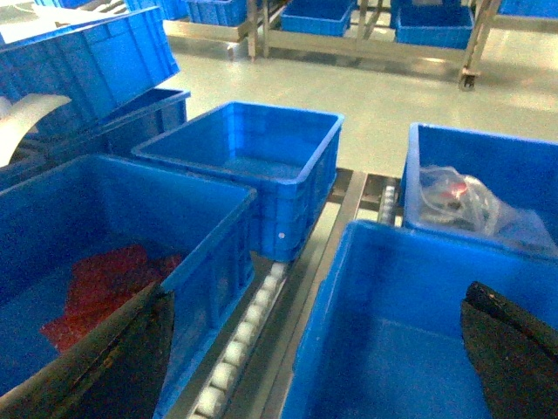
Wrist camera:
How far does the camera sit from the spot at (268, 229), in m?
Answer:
0.611 m
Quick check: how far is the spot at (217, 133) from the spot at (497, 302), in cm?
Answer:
88.4 cm
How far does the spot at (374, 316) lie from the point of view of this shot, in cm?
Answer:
53.2 cm
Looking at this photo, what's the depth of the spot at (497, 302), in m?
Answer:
0.087 m
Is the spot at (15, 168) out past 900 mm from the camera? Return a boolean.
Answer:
false
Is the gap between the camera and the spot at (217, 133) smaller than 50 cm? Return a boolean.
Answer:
false
